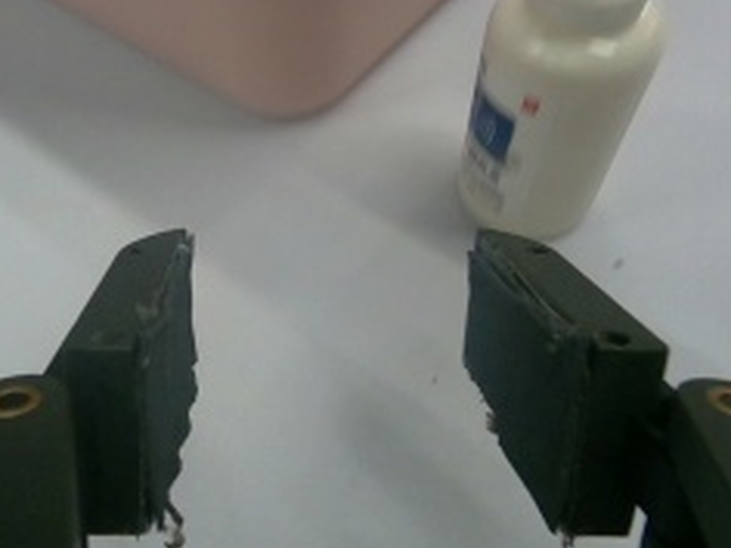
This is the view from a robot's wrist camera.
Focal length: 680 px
Which is nearest the camera out of the dropper bottle @ 565,72 and the point at 661,7? Answer: dropper bottle @ 565,72
Please report how much more distance separates the camera from the point at 636,1 than from the point at 1,400. Report lengths in inches. Answer: 2.1
Can you tell how much farther the camera is from the point at 673,66 than from the point at 258,490, in inches? Answer: 2.3
Is the point at 639,369 or is the point at 692,66 the farther one from the camera? Answer: point at 692,66
